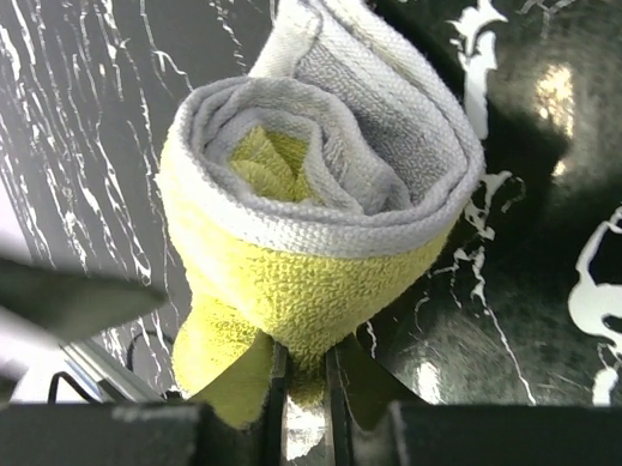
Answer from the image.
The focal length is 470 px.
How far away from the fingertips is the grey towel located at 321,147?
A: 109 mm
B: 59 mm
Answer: B
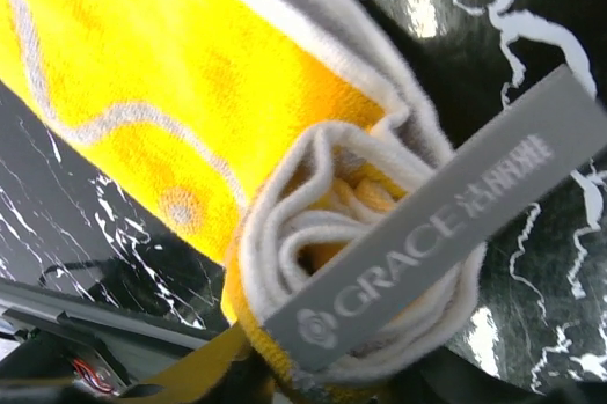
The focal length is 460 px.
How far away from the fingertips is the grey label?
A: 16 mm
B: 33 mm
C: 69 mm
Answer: C
